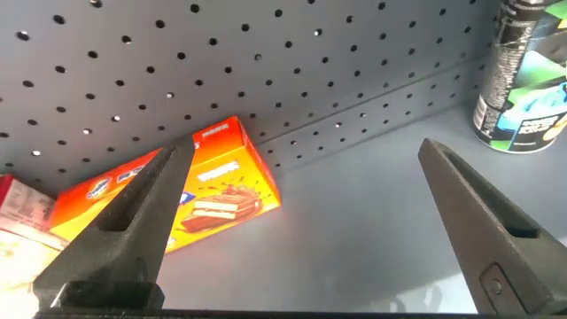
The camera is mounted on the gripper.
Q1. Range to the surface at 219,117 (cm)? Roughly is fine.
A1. 25 centimetres

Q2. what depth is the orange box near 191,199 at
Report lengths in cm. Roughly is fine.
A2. 26 centimetres

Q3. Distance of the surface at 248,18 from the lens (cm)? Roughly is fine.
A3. 20 centimetres

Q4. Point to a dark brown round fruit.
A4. I can't answer that: there isn't a dark brown round fruit in the photo.

